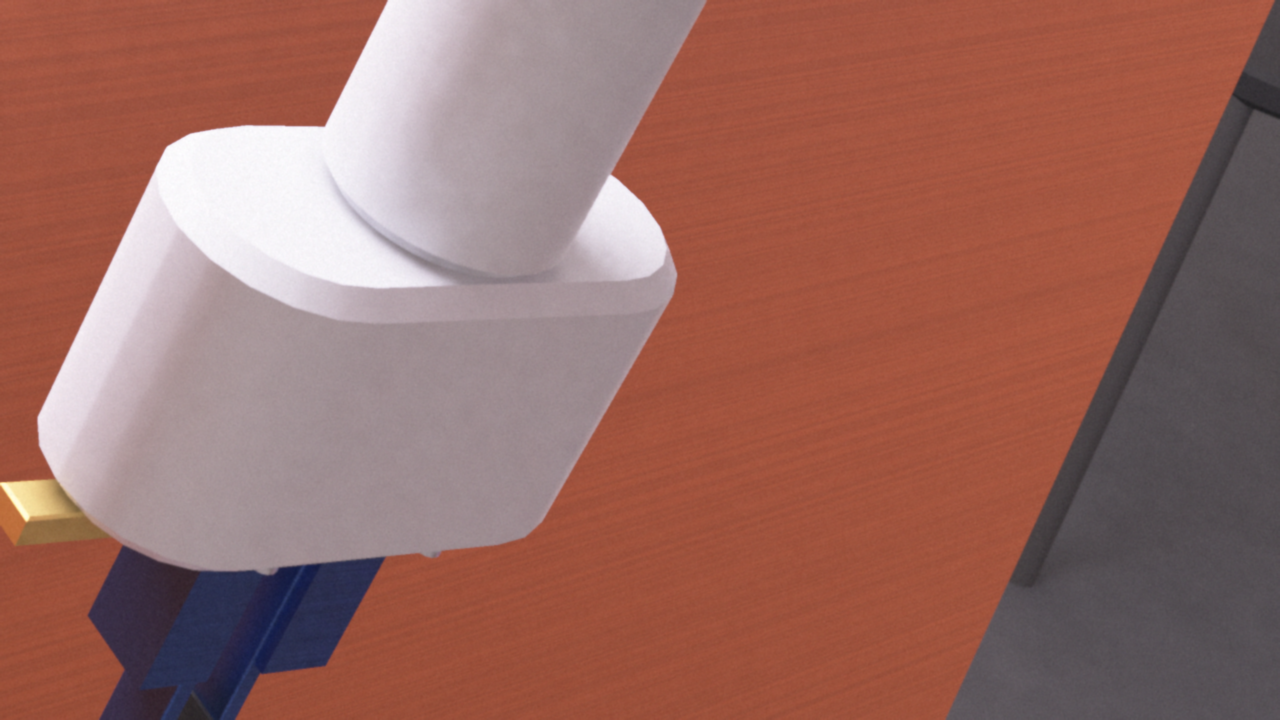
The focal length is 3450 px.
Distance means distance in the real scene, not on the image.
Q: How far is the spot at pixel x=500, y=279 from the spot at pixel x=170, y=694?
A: 9.9 cm
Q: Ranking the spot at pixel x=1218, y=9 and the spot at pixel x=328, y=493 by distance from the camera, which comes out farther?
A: The spot at pixel x=1218, y=9
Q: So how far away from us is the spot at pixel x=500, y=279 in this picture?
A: 51.7 cm
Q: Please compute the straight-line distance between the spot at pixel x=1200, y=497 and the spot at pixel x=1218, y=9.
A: 197.5 cm
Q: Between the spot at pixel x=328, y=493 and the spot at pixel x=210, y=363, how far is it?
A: 3.4 cm
